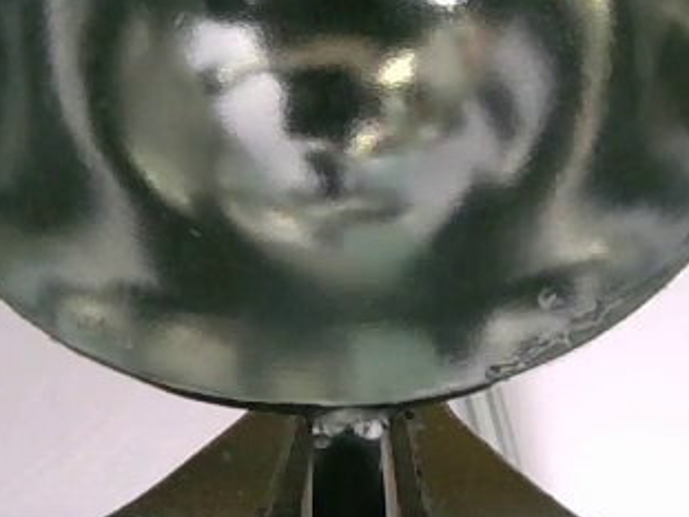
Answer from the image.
Operator: Depth-wise, which is further back, point (x=5, y=502) or point (x=435, y=365)?
[A] point (x=5, y=502)
[B] point (x=435, y=365)
Robot: [A] point (x=5, y=502)
Operator: What's the depth to point (x=275, y=475)?
[A] 4.0 cm
[B] 8.7 cm
[C] 1.9 cm
[D] 0.9 cm
Robot: [B] 8.7 cm
Operator: Taking depth into account, what's the distance between point (x=40, y=276) and point (x=5, y=502)?
[A] 52.1 cm
[B] 26.1 cm
[C] 13.1 cm
[D] 6.5 cm
Robot: [A] 52.1 cm
Operator: What distance is point (x=49, y=402) from the camera at?
[A] 57.9 cm
[B] 83.7 cm
Robot: [A] 57.9 cm
Operator: Between point (x=275, y=475) and point (x=49, y=402), what's the distance?
[A] 53.1 cm
[B] 12.0 cm
[C] 111.7 cm
[D] 25.2 cm
Robot: [A] 53.1 cm
